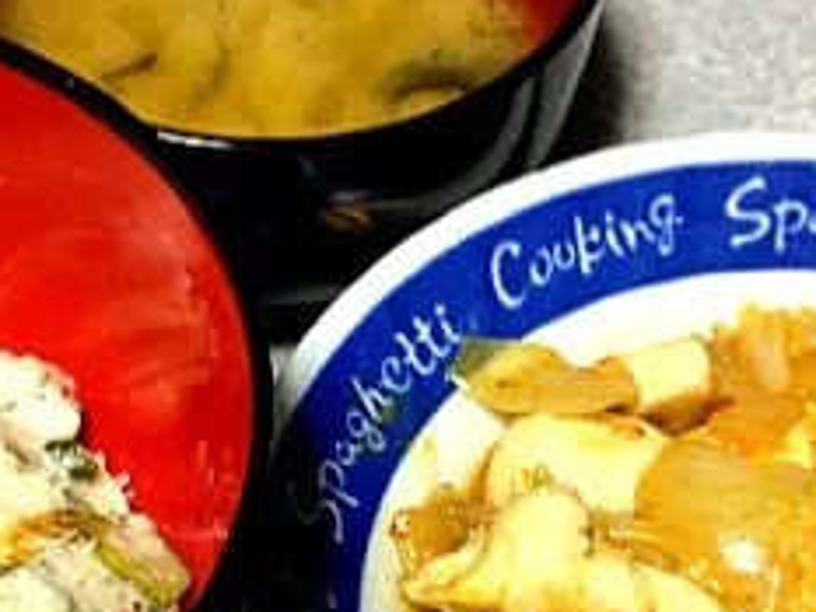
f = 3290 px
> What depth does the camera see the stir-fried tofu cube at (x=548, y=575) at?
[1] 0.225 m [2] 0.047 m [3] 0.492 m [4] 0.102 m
[3]
